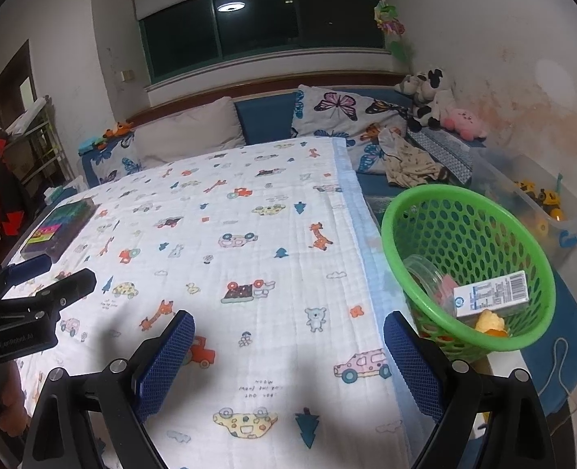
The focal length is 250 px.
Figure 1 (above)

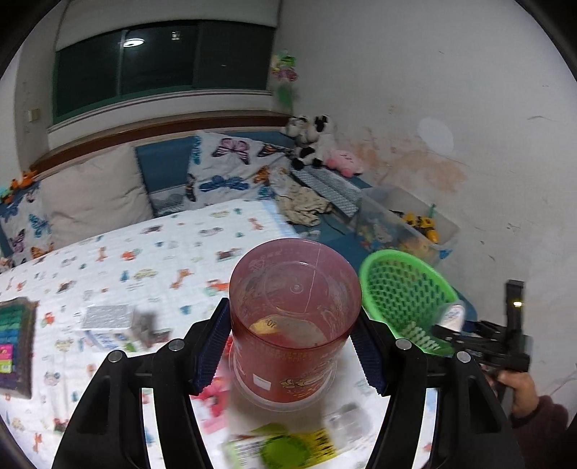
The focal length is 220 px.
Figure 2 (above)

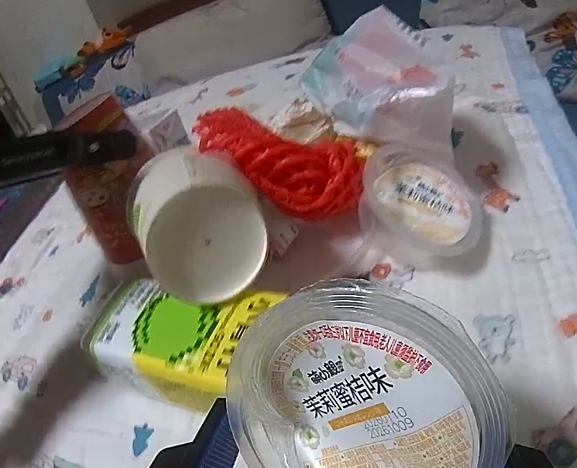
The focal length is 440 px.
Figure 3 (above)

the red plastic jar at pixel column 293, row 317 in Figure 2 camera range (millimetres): 79
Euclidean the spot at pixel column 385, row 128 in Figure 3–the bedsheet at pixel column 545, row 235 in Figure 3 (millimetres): 108
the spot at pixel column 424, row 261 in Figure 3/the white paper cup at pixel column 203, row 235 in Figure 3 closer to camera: white paper cup at pixel column 203, row 235 in Figure 3
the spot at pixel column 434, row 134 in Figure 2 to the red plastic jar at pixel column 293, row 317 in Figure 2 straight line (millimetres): 1099
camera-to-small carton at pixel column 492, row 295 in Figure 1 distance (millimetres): 226
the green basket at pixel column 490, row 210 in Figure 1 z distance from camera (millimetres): 307
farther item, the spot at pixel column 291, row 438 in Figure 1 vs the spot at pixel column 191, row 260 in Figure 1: spot at pixel column 191, row 260 in Figure 1
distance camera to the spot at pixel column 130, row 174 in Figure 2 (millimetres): 846
